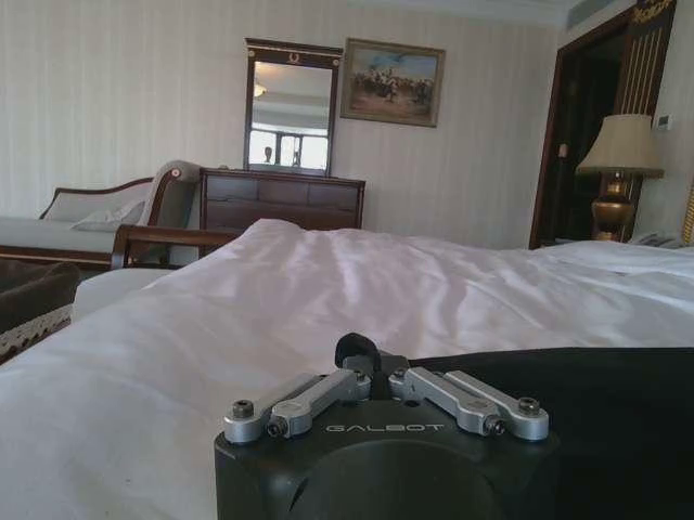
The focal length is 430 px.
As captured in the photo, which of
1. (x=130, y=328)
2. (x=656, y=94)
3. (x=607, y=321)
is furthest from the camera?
(x=656, y=94)

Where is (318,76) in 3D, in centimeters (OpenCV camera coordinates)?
(-23.8, -148.0, 334.0)

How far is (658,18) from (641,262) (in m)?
2.207

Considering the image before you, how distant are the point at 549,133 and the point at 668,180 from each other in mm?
1339

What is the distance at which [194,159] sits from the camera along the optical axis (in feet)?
11.091

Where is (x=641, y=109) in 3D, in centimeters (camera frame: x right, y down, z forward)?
(176.2, -93.9, 256.4)

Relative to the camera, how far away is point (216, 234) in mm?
1605

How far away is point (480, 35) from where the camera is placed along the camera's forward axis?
11.332ft

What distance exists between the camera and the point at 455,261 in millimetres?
1039

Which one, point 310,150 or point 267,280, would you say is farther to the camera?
point 310,150

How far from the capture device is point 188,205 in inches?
125.39

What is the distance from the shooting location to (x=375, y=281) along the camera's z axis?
0.688m

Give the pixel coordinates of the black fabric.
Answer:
[564,402]

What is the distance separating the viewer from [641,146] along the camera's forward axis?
2260 millimetres

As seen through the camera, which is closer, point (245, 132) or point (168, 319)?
point (168, 319)

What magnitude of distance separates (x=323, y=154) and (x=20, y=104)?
2.281 m

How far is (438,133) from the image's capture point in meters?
3.551

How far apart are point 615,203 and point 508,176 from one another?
52.04 inches
